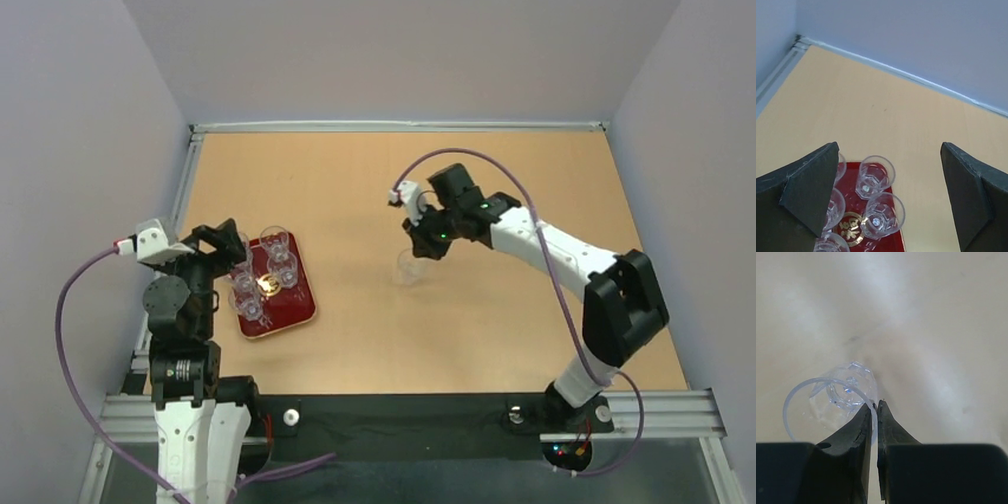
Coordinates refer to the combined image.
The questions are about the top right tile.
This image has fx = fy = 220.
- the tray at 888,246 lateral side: left
